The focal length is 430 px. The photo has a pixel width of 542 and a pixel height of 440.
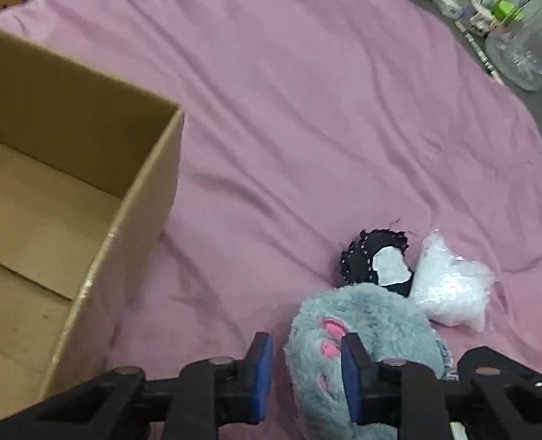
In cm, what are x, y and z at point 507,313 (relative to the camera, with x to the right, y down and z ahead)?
(18.6, 7.3, 29.8)

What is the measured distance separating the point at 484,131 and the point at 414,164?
5.07 inches

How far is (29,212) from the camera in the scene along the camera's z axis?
215 millimetres

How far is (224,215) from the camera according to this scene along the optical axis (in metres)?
0.26

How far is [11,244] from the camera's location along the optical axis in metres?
0.20

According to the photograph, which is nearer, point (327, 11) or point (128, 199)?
point (128, 199)

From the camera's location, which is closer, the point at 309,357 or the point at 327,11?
the point at 309,357

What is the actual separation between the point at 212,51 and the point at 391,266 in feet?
0.69

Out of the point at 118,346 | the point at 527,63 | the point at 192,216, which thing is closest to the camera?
the point at 118,346

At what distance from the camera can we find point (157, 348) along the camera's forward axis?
0.693 ft

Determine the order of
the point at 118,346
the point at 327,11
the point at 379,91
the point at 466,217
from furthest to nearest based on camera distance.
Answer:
the point at 327,11
the point at 379,91
the point at 466,217
the point at 118,346

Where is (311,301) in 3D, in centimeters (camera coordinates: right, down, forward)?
(1.9, 3.9, 20.4)

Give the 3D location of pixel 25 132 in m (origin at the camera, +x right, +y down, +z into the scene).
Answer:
(-0.141, -0.051, 0.213)

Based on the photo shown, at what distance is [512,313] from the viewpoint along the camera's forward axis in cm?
30.0

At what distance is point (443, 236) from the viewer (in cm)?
30.5

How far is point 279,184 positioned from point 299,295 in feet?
0.25

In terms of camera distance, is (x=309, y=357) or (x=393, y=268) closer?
(x=309, y=357)

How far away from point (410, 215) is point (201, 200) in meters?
0.15

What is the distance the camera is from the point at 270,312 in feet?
0.78

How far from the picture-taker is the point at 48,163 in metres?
0.23

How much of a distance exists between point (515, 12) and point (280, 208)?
0.54m

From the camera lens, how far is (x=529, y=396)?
2.96 inches

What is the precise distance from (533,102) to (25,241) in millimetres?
650
